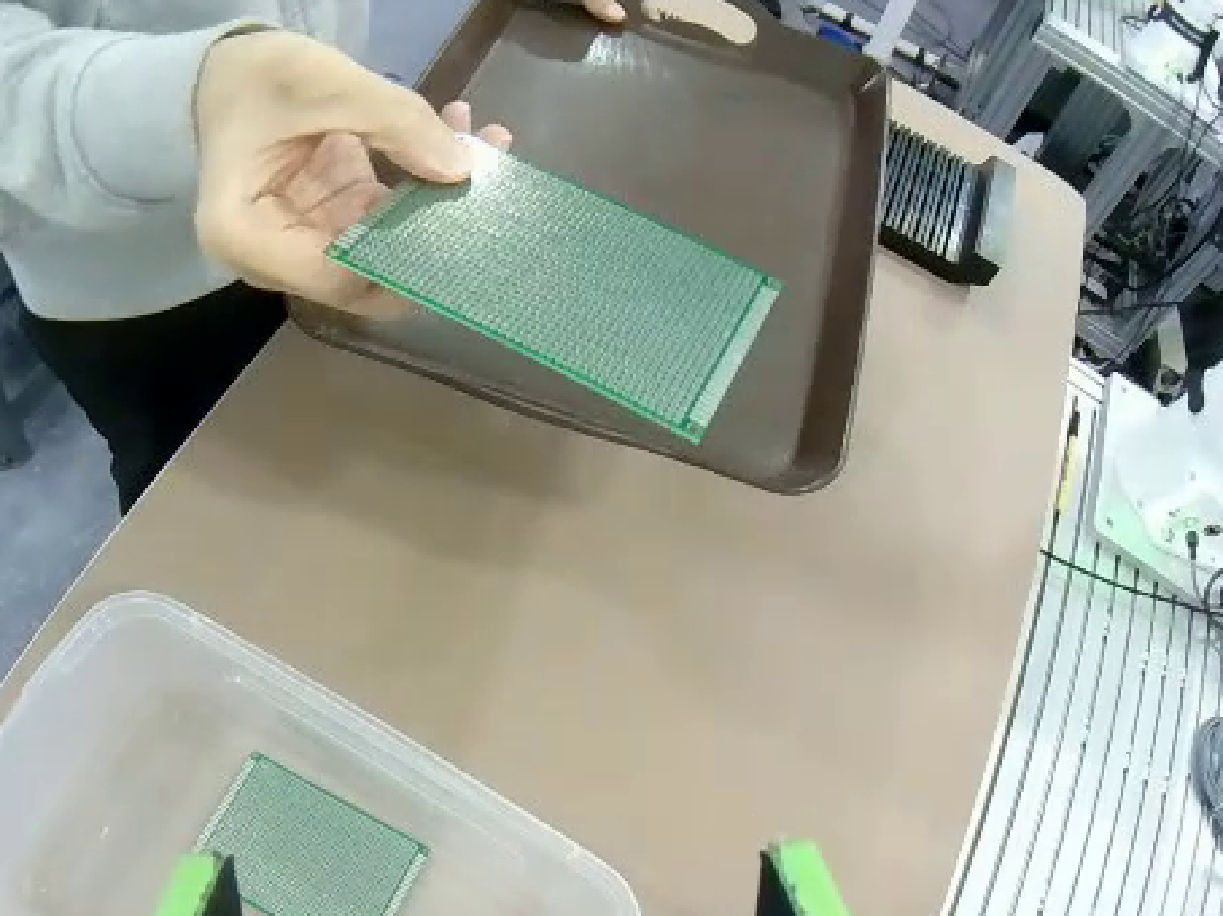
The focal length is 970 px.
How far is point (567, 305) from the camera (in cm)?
32.6
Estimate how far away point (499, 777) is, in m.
0.569
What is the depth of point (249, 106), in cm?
32.7
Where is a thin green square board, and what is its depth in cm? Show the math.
Location: (327, 868)
Edges: (220, 809), (398, 910)
Size in pixels = √((398 - 220)² + (910 - 809)²) = 205 px
Actual size ≈ 11.7 cm
Distance from the camera = focal length × actual size / size in pixels = 970 × 11.7 / 205 = 55.4 cm
